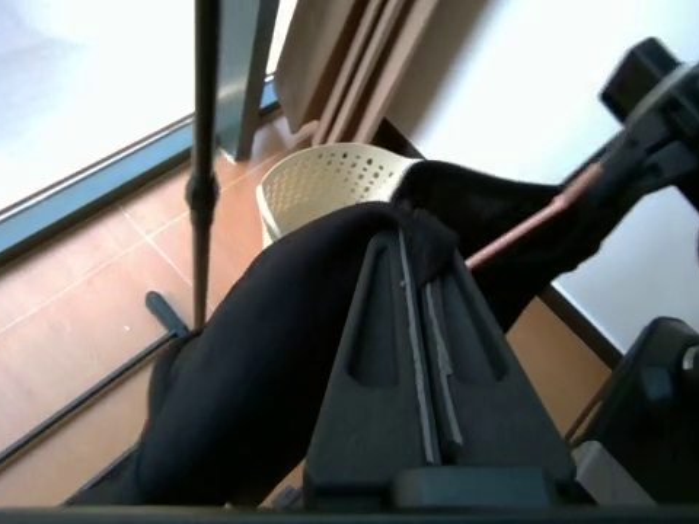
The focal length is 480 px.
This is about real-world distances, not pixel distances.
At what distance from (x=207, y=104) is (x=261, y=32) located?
783mm

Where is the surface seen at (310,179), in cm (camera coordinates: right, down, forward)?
(-10.3, -22.3, 128.0)

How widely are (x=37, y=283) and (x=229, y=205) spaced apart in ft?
1.673

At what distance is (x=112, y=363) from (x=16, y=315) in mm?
241

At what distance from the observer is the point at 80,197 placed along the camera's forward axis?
122.3 cm

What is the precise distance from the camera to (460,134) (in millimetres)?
1402

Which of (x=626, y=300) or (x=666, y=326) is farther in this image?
(x=626, y=300)

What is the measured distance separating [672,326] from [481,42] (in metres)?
0.916

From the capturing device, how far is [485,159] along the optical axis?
1.391 metres

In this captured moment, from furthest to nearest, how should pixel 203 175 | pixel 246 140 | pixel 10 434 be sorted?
pixel 246 140 → pixel 10 434 → pixel 203 175

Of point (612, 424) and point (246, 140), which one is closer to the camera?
point (612, 424)

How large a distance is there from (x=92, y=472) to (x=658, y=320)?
1.103 m

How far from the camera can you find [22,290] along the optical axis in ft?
3.726

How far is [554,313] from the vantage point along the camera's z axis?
5.017ft

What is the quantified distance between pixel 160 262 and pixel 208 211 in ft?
2.651

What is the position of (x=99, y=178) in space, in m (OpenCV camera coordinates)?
(-0.651, -0.219, 1.257)

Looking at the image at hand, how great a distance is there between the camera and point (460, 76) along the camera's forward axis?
1.286 metres

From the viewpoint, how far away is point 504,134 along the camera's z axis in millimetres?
1294

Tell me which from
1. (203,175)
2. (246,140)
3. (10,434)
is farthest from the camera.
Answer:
(246,140)

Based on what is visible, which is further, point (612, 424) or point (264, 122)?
point (264, 122)

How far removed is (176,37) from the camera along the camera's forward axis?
3.836ft

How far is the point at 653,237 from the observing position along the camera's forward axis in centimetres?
115.3

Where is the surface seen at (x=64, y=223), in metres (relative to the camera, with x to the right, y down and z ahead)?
(-0.710, -0.097, 1.205)
